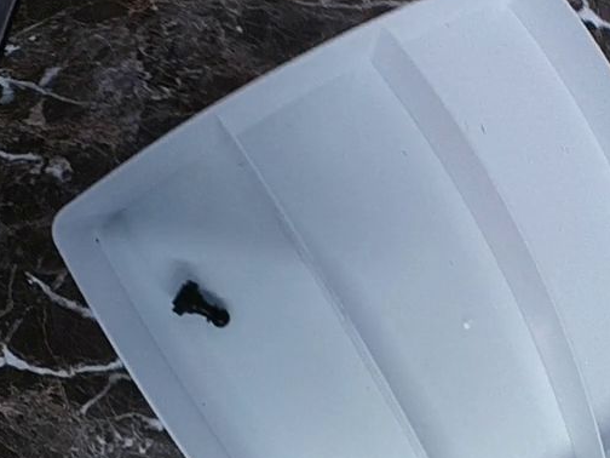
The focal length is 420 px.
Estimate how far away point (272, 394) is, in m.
0.182
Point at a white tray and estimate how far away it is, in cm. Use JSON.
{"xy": [414, 212], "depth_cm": 17.6}
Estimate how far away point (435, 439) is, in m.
0.178
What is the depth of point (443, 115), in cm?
16.6
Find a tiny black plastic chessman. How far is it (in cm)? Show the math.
Location: (188, 303)
Edge pixels: (179, 292), (217, 326)
Size in the image = sqrt((217 - 179)^2 + (326 - 292)^2) = 51 px
True size ≈ 2.3 cm
Distance from the camera = focal length * true size / size in the image = 420 * 2.3 / 51 = 18.9 cm
